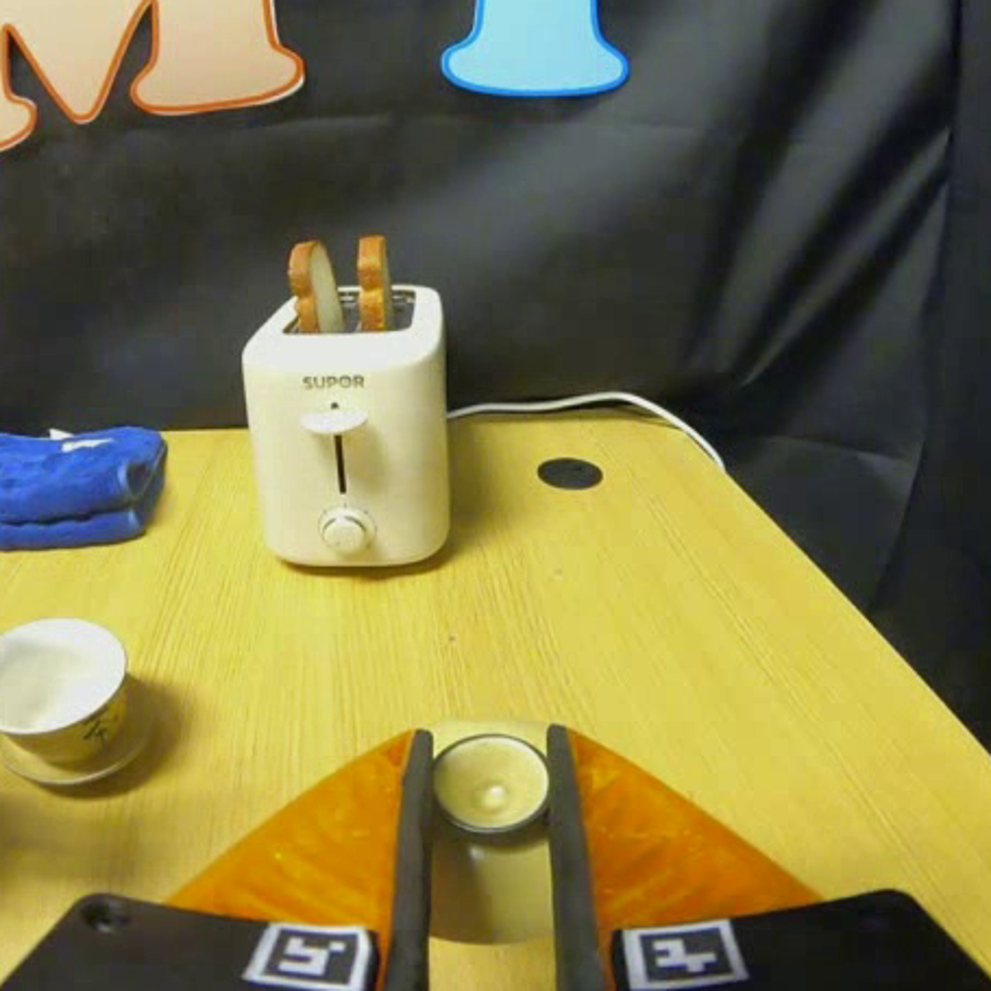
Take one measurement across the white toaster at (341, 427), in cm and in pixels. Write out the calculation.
Real span ≈ 12.2 cm
Edge pixels: (249, 434), (445, 421)
Span in the image = √((445 - 249)² + (434 - 421)²) = 196 px
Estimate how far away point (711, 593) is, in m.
0.419
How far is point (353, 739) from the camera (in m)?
0.312
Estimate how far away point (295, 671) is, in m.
0.360
